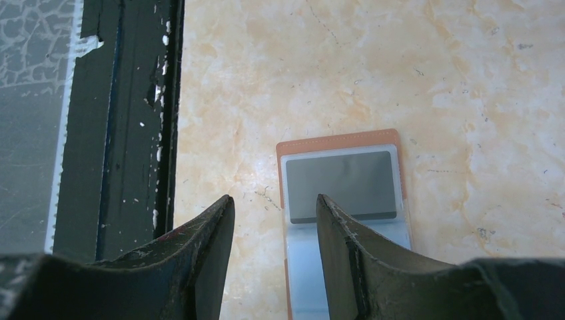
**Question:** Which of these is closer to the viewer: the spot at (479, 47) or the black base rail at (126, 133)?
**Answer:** It looks like the spot at (479, 47) is nearer.

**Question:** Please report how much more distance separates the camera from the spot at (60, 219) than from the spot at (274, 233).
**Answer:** 0.043 metres behind.

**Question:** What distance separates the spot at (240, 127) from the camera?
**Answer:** 0.275 metres from the camera.

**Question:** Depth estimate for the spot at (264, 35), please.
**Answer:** It's roughly 0.285 metres from the lens.

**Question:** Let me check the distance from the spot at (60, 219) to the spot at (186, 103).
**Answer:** Roughly 0.179 metres.

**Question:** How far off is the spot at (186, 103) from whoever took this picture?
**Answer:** About 0.293 metres from the camera.

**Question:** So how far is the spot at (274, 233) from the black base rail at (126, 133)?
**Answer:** Close to 0.187 metres.

